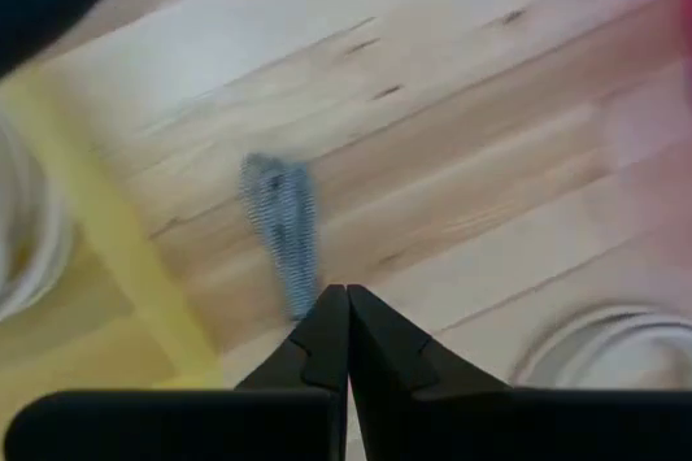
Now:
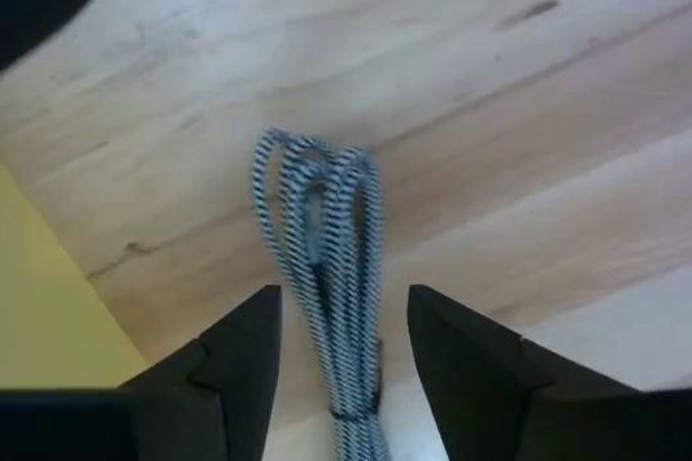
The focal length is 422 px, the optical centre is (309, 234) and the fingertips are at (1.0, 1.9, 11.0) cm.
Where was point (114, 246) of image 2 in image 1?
[165, 219]
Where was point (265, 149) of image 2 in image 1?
[249, 163]
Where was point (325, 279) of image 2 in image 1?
[283, 237]
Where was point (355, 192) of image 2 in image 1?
[298, 188]
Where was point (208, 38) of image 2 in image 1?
[221, 105]
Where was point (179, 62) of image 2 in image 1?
[205, 117]
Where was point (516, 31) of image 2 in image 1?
[379, 101]
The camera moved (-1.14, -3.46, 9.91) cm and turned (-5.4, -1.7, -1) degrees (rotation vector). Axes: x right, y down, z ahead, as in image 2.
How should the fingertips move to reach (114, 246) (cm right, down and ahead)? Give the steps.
Same point in image 1: (165, 219)
Lens distortion: small
Corrected for the turn = (165, 219) rotated by (5.4, 1.7, 1) degrees = (178, 177)
Parallax in y = 177 − 246 = -69 px
Pixels from centre = 177 − 234 = -57 px
Depth = (focal length × move down − pixels from centre × move ahead) / parallax = (422 × (-3.46) − (-57) × 9.91) / (-69) = (-1460.12 − (-564.87)) / (-69) = -895.25 / (-69) = 13.0 cm
Right of the camera = (x − centre x) × depth / focal length = (114 − 309) × 13.0 / 422 = -6.0 cm
Down from the camera = (y − centre y) × depth / focal length = (246 − 234) × 13.0 / 422 = 0.4 cm
Offset = (right, down, depth) − fingertips = (-6.0, 0.4, 13.0) − (1.0, 1.9, 11.0) = (-7.0, -1.5, 2.0) cm
Between the fingers? no
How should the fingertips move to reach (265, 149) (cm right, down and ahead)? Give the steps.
Same point in image 1: (249, 163)
Lens distortion: small
Corrected for the turn = (249, 163) rotated by (5.4, 1.7, 1) degrees = (262, 121)
Parallax in y = 121 − 149 = -28 px
Pixels from centre = 121 − 234 = -113 px
Depth = (focal length × move down − pixels from centre × move ahead) / parallax = (422 × (-3.46) − (-113) × 9.91) / (-28) = (-1460.12 − (-1119.83)) / (-28) = -340.29 / (-28) = 12.2 cm
Right of the camera = (x − centre x) × depth / focal length = (265 − 309) × 12.2 / 422 = -1.3 cm
Down from the camera = (y − centre y) × depth / focal length = (149 − 234) × 12.2 / 422 = -2.5 cm
Offset = (right, down, depth) − fingertips = (-1.3, -2.5, 12.2) − (1.0, 1.9, 11.0) = (-2.3, -4.4, 1.2) cm
Between the fingers? no
